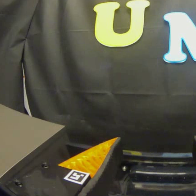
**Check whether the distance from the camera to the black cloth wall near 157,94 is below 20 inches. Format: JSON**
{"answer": false}

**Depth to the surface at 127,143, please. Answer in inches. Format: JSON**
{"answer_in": 32.1}

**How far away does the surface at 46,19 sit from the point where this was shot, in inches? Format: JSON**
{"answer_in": 31.3}

